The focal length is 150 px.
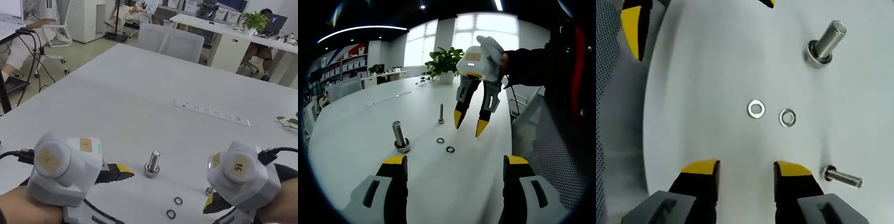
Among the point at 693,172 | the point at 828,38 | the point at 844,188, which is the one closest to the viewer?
the point at 693,172

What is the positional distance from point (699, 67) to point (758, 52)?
0.08 m

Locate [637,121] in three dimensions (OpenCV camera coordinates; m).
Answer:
(-0.155, 0.018, 0.169)

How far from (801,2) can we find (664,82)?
0.26 m

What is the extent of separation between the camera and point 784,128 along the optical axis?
15.5cm

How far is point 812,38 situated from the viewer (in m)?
0.18

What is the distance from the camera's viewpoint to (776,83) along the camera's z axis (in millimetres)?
164

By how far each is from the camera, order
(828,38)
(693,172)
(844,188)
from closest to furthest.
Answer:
(693,172)
(828,38)
(844,188)

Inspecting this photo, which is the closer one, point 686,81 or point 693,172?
point 693,172

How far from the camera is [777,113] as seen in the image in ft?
0.52

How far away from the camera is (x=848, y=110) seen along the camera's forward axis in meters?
0.16

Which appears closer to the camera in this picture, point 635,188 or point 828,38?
point 828,38

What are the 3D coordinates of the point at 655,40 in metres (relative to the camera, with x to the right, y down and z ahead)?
(-0.143, -0.110, 0.179)

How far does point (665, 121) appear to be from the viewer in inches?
6.10

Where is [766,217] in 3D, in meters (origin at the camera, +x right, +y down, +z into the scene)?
(0.025, 0.124, 0.137)

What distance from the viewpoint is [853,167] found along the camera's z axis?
0.14m

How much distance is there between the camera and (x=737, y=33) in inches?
6.92

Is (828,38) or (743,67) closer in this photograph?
(828,38)

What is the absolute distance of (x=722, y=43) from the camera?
17.3cm

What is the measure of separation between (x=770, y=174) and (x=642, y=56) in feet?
0.56

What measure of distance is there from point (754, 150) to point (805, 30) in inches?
7.14

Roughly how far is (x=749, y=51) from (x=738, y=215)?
0.649 feet

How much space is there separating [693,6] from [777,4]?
5.64 inches
